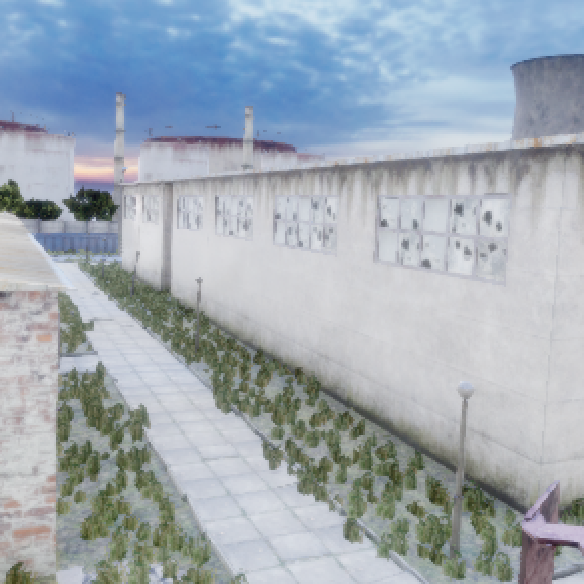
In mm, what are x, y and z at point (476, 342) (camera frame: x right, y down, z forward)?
(4409, 1176, 15739)

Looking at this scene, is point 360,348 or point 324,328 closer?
point 360,348

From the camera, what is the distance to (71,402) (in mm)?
20506

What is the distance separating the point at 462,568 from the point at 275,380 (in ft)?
43.4

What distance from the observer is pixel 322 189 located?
2286cm

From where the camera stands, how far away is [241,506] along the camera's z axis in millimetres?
14112

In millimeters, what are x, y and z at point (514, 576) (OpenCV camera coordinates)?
(4000, 5132, 12046)

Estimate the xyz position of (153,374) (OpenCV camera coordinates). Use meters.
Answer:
(-5.31, 3.08, 24.34)

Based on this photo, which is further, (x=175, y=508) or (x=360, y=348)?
(x=360, y=348)

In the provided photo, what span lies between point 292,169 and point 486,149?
37.0ft

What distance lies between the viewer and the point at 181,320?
35530mm

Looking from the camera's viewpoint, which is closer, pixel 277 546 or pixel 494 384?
pixel 277 546

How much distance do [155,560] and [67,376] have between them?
13242 mm

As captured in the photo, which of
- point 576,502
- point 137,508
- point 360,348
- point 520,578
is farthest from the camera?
point 360,348

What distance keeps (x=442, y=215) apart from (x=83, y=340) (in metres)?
24.7

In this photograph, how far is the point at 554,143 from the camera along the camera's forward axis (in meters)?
12.9

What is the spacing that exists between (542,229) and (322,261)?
1012 centimetres

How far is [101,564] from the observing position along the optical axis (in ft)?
34.9

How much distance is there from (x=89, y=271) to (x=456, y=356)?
45.8m

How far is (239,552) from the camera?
12.3m

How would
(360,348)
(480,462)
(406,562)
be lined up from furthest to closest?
(360,348) > (480,462) > (406,562)

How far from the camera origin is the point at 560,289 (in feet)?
44.7

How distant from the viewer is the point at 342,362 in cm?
2177
